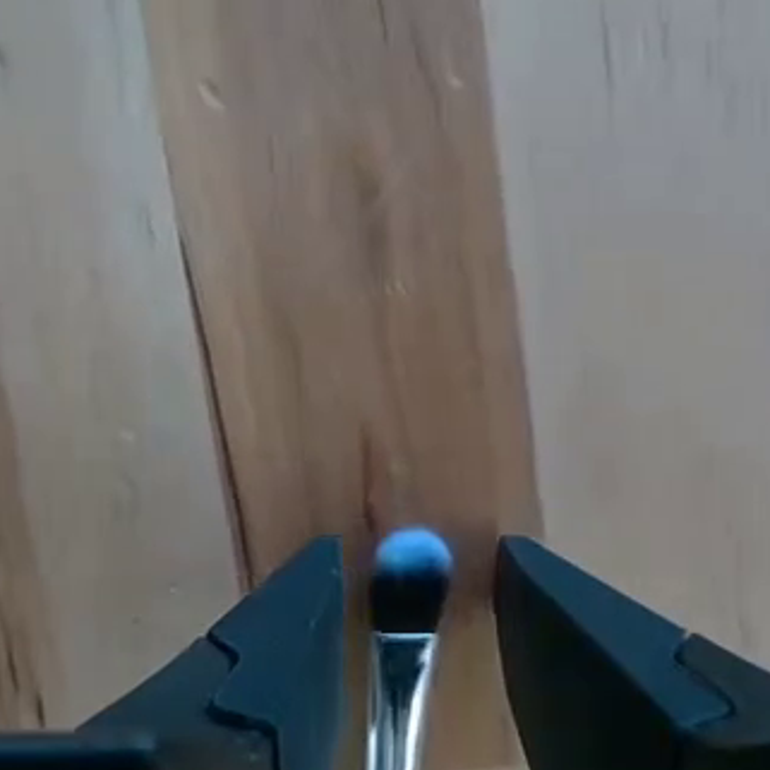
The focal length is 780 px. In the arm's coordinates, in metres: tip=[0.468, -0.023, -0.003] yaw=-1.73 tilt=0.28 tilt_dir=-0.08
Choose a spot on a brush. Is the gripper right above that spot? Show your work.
Brush: pixel (416, 562)
Going straight down, the gripper lands at: (434, 561)
Error right in the picture: about -0.002 m
Error up in the picture: about 0.000 m
Picture right, in the arm's axes = (cos(yaw), sin(yaw)) = (cos(-1.73), sin(-1.73)) = (-0.159, -0.987)
Picture up, in the arm's axes = (-sin(yaw), cos(yaw)) = (0.987, -0.159)
Move = error right * picture right + error up * picture up = -0.002 * (-0.159, -0.987) + 0.000 * (0.987, -0.159) = (0.000, 0.002) m
New position = tip + move = (0.468, -0.023) + (0.000, 0.002) = (0.468, -0.021) m
Length of the move = sqrt(0.000^2 + 0.002^2) = 0.002 m
Lined up (within 0.02 m)? 0.002 < 0.02, so yes
